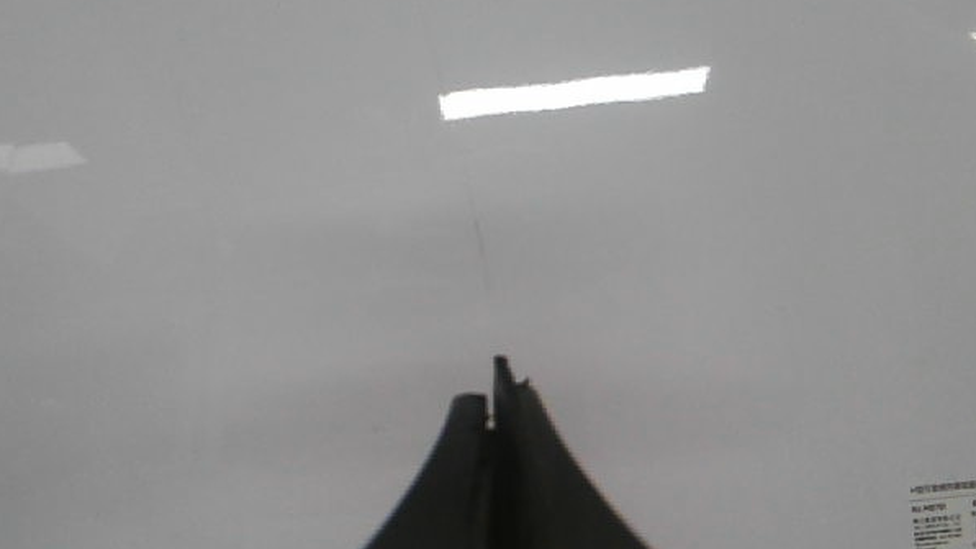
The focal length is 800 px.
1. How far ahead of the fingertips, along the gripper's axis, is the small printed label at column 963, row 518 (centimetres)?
16.9 centimetres.
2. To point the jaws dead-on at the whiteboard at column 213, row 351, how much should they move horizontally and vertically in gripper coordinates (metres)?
0.113 metres to the left, 0.088 metres down.
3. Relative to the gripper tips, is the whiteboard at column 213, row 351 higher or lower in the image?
Higher.
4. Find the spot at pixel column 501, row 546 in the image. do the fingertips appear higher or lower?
Higher.
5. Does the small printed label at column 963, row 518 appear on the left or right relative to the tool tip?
Right.
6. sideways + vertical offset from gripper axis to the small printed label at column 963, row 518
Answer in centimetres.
18.8 centimetres to the right, 15.1 centimetres down.
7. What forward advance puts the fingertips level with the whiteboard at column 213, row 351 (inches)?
7.4 inches.
